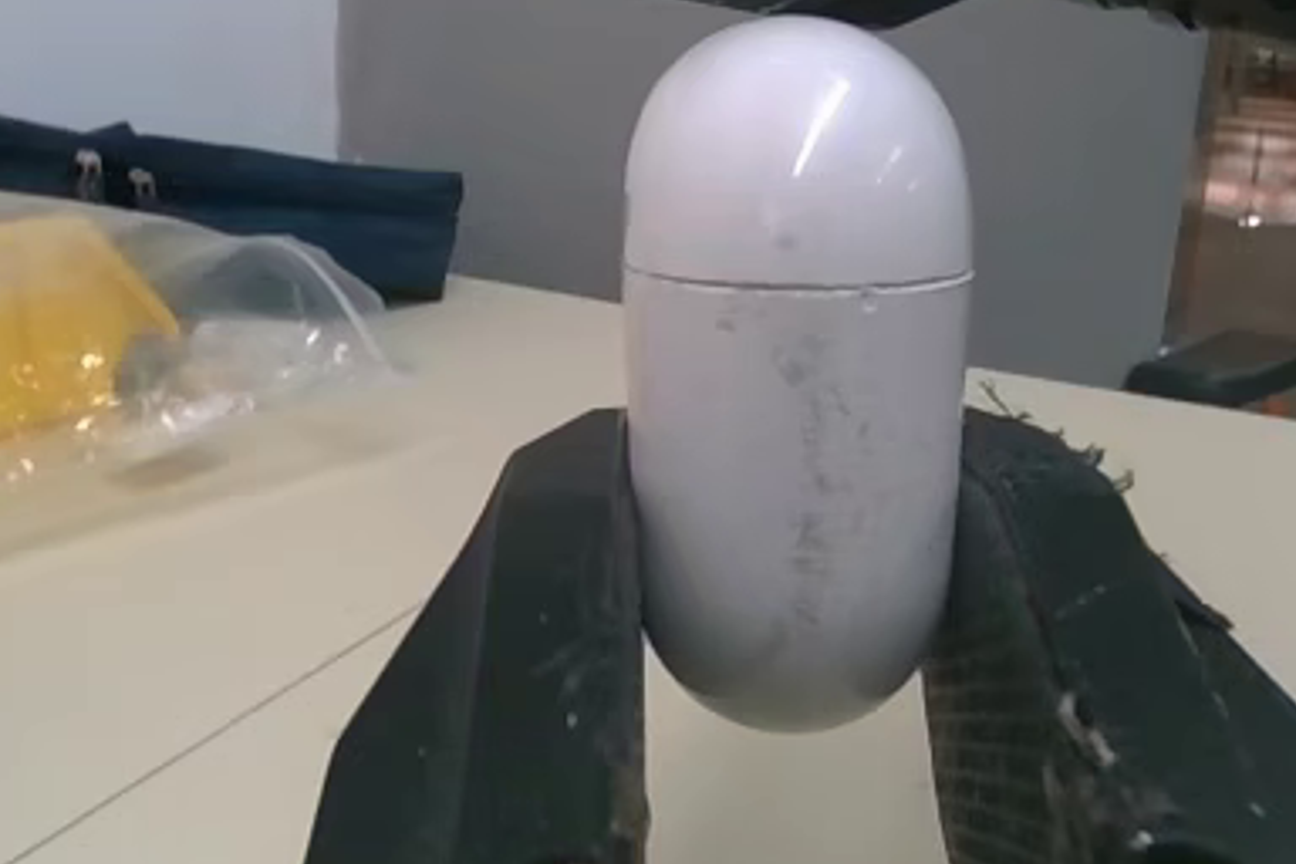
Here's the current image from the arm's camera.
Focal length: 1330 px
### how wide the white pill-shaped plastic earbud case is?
0.020 m.

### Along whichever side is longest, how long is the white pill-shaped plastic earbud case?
0.043 m.

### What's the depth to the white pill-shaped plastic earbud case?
0.074 m.

